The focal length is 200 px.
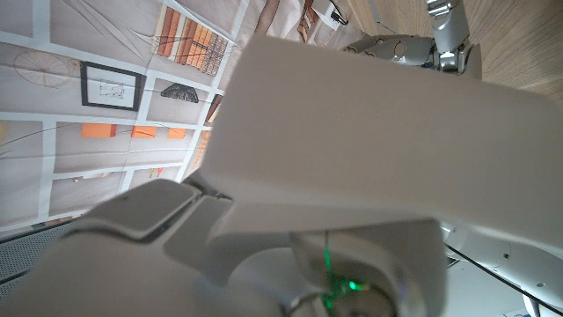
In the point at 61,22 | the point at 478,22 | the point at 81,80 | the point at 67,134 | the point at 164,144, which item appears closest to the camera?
the point at 478,22

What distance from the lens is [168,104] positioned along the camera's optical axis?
1.875 ft

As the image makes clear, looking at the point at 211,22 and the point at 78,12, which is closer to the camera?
the point at 78,12

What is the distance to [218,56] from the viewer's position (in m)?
0.585

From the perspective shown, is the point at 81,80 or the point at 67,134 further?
the point at 67,134

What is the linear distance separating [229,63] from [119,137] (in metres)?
0.370

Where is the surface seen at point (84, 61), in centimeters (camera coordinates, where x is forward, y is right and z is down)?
(39.4, -40.5, -19.4)

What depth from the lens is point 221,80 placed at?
25.33 inches

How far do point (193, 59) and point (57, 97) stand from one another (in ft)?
0.951

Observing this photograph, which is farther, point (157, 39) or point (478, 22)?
point (157, 39)

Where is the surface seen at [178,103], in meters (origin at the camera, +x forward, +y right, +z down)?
(0.591, -0.323, -0.173)

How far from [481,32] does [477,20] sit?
3.1 cm

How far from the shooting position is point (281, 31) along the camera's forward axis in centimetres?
68.6

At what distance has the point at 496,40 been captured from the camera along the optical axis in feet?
1.008

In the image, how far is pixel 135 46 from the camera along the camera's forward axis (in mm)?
435

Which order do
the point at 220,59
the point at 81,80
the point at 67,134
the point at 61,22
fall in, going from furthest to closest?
the point at 220,59
the point at 67,134
the point at 81,80
the point at 61,22

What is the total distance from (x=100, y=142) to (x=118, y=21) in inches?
11.16

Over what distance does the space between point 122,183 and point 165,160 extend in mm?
138

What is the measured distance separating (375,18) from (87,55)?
701mm

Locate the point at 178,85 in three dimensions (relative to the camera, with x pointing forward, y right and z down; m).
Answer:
(0.556, -0.304, -0.209)

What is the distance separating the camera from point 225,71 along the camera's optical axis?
2.083 feet

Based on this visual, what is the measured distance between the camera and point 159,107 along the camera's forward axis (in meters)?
0.561

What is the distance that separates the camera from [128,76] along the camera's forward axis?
1.517ft
